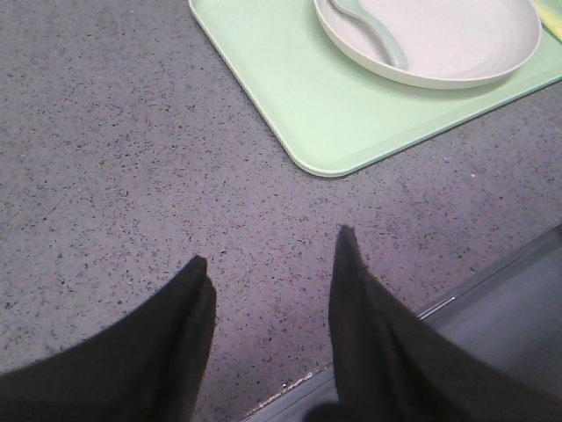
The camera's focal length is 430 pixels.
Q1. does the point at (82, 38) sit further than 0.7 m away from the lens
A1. No

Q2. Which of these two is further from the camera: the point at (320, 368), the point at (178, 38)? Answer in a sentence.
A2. Depth comparison of the point at (320, 368) and the point at (178, 38): the farther is the point at (178, 38).

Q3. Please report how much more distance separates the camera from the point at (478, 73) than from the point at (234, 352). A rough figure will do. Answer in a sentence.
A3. The distance from the camera to the point at (478, 73) exceeds that to the point at (234, 352) by 0.15 m.

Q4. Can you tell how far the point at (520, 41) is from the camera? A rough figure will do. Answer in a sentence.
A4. The point at (520, 41) lies at roughly 0.43 m from the camera.

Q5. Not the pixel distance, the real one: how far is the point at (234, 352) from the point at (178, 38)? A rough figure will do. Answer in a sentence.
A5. From the point at (234, 352) to the point at (178, 38) it is 0.30 m.

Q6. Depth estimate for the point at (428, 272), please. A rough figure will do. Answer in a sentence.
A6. The range from the camera to the point at (428, 272) is 0.31 m.

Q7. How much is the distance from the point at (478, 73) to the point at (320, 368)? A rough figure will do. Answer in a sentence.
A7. The distance separating the point at (478, 73) and the point at (320, 368) is roughly 0.31 m.

